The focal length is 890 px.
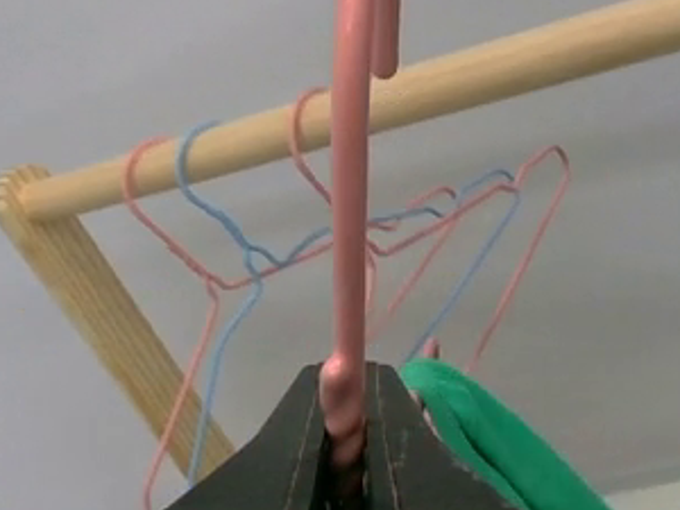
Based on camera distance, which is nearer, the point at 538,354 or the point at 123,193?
the point at 123,193

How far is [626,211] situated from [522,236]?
92 millimetres

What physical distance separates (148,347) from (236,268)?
22.6cm

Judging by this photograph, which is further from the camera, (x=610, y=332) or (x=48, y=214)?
(x=610, y=332)

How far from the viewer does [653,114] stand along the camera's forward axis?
710mm

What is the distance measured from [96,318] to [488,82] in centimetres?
32.7

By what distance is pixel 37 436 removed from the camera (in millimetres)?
1017

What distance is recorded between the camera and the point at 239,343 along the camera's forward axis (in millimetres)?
910

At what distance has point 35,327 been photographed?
0.928 meters

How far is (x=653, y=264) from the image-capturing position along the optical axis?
782mm

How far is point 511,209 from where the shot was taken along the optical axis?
0.767m

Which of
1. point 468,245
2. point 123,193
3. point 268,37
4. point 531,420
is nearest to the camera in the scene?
point 123,193

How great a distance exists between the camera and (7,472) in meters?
1.058

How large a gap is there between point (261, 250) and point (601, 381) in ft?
1.165

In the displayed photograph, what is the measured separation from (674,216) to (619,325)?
0.402ft

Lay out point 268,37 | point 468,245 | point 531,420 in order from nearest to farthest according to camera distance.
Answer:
point 268,37, point 468,245, point 531,420

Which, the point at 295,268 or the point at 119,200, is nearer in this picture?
the point at 119,200

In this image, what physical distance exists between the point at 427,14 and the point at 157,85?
0.236m

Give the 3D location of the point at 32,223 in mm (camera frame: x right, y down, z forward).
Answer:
(-196, -20, 567)

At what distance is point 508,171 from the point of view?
29.89 inches

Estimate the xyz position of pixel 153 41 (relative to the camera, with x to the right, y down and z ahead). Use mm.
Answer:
(-154, -175, 737)

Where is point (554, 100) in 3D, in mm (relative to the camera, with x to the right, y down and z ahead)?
(174, -125, 719)

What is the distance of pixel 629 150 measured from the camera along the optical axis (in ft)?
2.398
